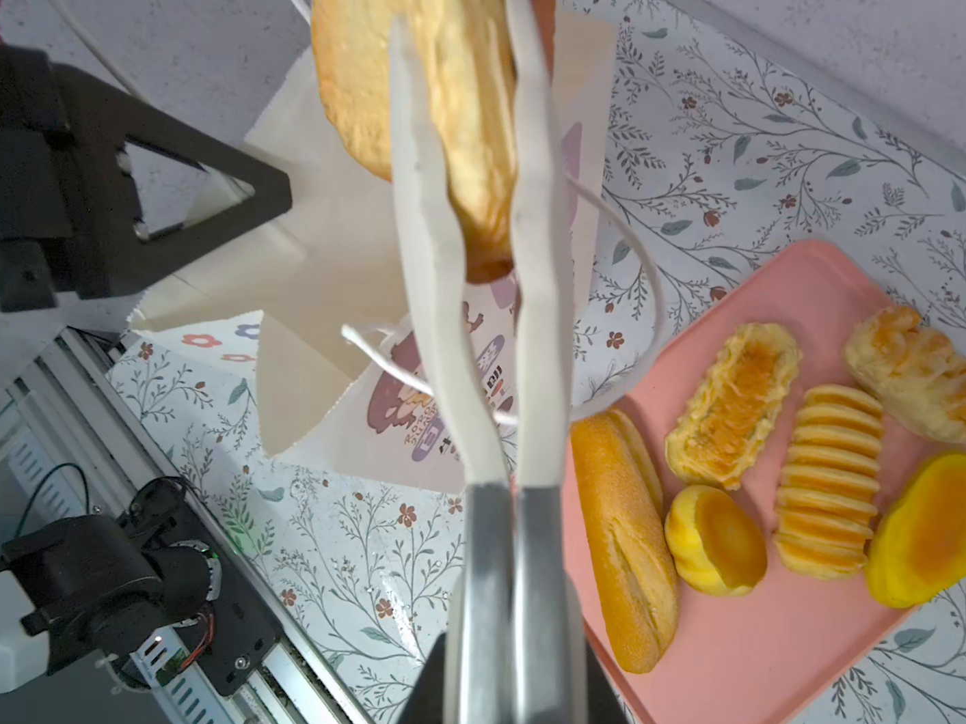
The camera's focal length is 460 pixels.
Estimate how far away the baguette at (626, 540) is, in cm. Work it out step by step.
Actual size ~ 5.6 cm
Opposite edges: (590, 548), (663, 534)
Apparent size = sqrt((663 - 590)**2 + (548 - 534)**2) = 74 px
Distance from the camera = focal length * actual size / apparent size = 460 * 5.6 / 74 = 34.8 cm
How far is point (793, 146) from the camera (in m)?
0.46
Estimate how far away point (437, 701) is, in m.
0.07
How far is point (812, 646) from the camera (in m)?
0.36
